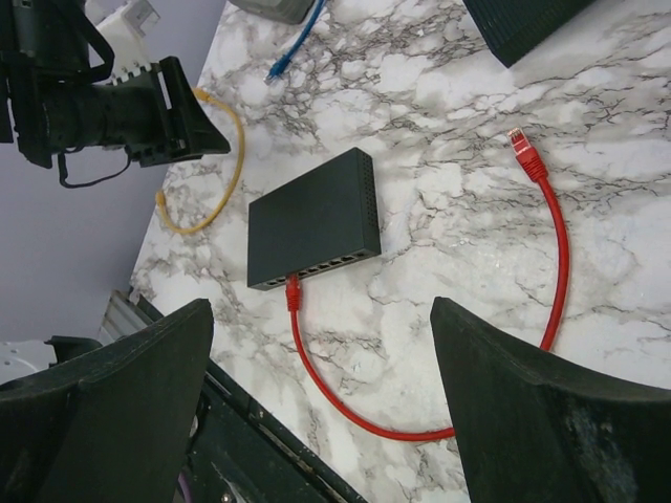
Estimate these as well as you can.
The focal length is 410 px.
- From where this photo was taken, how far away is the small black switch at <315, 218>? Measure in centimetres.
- The small black switch at <315, 218> sits 39.0 cm from the camera.
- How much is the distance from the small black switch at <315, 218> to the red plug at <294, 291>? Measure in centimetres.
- The vector from the small black switch at <315, 218> to the red plug at <294, 291> has a length of 7.5 cm.
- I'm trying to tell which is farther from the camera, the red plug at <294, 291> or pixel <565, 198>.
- Of the red plug at <294, 291> and pixel <565, 198>, the one farther from the camera is the red plug at <294, 291>.
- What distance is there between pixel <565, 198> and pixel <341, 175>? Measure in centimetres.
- The 3D distance between pixel <565, 198> and pixel <341, 175> comes to 18.7 cm.
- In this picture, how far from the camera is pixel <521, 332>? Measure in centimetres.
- Pixel <521, 332> lies at roughly 27.0 cm from the camera.
